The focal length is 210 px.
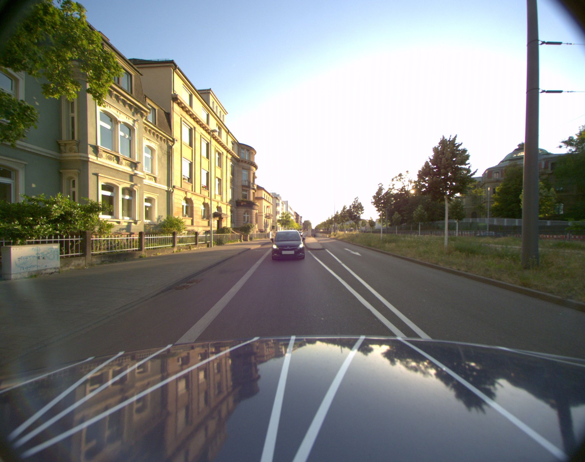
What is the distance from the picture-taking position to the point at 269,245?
24.4 meters

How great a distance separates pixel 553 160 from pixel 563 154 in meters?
4.81

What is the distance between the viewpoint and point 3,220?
19.3 feet

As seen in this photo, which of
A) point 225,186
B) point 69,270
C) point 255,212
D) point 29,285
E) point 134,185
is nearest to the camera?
point 29,285

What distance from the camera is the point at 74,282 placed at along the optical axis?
6.31m

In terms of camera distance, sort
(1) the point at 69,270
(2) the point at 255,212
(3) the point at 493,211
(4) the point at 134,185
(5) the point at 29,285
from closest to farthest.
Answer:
(5) the point at 29,285, (1) the point at 69,270, (4) the point at 134,185, (2) the point at 255,212, (3) the point at 493,211

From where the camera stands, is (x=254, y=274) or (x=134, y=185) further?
(x=134, y=185)

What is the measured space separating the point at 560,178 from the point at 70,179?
3015 inches

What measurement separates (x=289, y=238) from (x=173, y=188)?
12574mm

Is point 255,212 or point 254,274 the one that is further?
point 255,212

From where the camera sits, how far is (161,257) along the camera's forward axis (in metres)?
11.7

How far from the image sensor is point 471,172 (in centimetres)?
966

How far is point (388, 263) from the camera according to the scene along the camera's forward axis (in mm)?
9614

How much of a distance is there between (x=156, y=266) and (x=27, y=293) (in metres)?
3.85

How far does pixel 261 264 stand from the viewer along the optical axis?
10.6m

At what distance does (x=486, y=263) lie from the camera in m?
7.54

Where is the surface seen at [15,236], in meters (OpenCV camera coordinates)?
(-8.03, 0.10, 5.92)

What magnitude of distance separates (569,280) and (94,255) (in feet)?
51.1

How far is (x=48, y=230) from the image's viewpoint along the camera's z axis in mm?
7986

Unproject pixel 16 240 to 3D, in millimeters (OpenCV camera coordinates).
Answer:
(-8262, 201, 6123)

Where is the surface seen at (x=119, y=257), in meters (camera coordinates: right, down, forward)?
(-7.95, 1.10, 9.40)

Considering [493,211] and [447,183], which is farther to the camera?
[493,211]

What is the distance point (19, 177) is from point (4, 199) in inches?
59.2
